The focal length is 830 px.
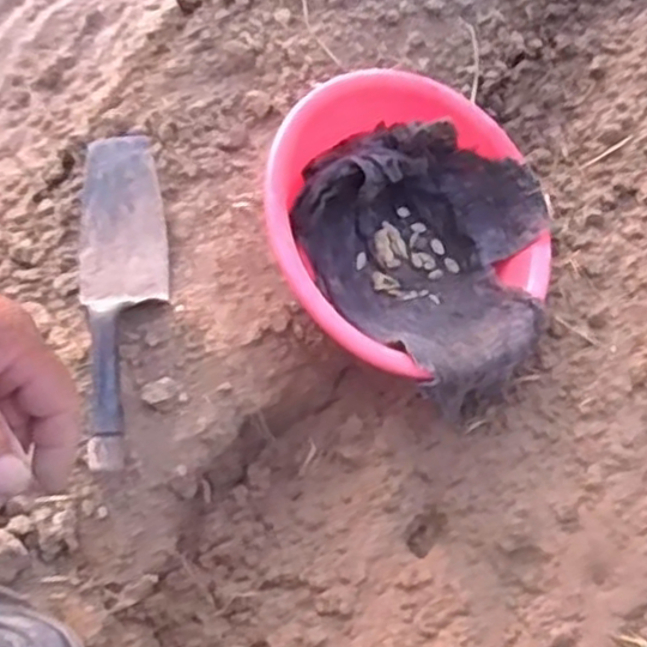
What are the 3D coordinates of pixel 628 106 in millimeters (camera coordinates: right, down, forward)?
(308, -220, 803)

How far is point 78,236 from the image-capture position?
68.6 cm

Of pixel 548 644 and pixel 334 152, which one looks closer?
pixel 548 644

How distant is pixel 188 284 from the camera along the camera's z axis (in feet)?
2.187

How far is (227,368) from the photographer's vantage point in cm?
64.9

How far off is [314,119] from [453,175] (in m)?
0.142

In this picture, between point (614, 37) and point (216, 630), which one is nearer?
point (216, 630)

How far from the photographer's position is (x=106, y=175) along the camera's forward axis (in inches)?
26.78

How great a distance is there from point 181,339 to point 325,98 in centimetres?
21.5

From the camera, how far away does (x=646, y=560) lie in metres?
0.621

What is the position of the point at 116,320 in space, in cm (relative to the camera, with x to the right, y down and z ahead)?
(-15.4, -0.2, 65.0)

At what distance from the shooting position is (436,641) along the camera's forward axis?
62.1cm

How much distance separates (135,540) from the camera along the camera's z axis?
2.027ft

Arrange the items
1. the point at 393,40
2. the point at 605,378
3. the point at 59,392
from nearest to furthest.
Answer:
the point at 59,392, the point at 605,378, the point at 393,40

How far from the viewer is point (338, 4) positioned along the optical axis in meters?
0.778

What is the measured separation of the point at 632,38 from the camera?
838 mm

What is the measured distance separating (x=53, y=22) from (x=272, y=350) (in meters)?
0.442

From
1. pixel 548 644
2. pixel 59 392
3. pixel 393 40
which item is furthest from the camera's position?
pixel 393 40

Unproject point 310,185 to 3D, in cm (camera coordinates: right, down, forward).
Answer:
(-0.9, -11.1, 66.7)

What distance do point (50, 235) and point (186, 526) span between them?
0.262m

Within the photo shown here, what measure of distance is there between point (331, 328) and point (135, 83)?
32.5 centimetres

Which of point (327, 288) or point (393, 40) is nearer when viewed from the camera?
point (327, 288)

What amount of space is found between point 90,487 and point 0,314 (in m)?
0.256
